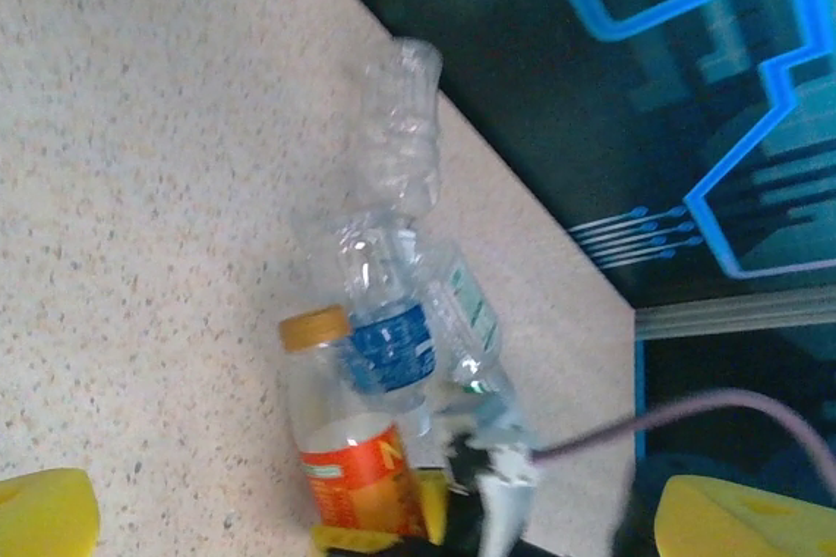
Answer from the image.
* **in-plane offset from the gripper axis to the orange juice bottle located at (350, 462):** 1.3 cm to the left / 14.4 cm down.
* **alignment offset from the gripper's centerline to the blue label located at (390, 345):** 0.9 cm to the right / 11.8 cm down.
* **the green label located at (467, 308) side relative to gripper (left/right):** Right.
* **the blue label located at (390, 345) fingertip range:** 26.2 cm.
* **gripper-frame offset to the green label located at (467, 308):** 6.8 cm to the right / 13.0 cm down / 30.6 cm forward.
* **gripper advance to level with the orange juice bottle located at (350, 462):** 16.0 cm.
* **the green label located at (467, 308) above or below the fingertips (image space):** Above.
